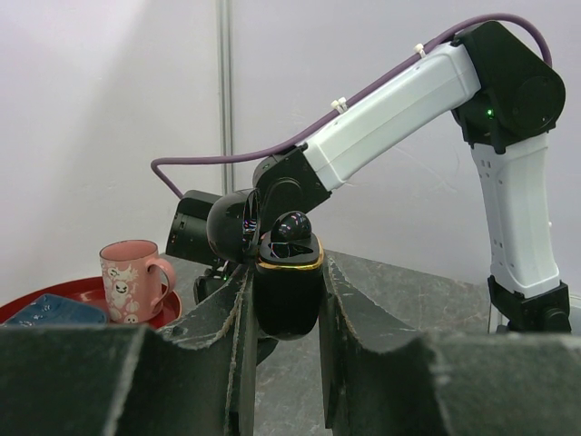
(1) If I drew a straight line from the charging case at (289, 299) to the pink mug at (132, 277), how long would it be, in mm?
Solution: They're about 492 millimeters apart.
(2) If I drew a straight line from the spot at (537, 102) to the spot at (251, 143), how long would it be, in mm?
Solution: They're about 763 millimeters apart.
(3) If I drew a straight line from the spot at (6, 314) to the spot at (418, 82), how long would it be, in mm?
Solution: They're about 678 millimeters apart.
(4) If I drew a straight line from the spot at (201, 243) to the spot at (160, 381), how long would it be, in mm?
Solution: They're about 314 millimeters apart.
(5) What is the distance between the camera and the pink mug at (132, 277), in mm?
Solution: Its depth is about 542 millimeters.
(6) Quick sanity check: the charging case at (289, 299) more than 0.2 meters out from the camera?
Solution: no
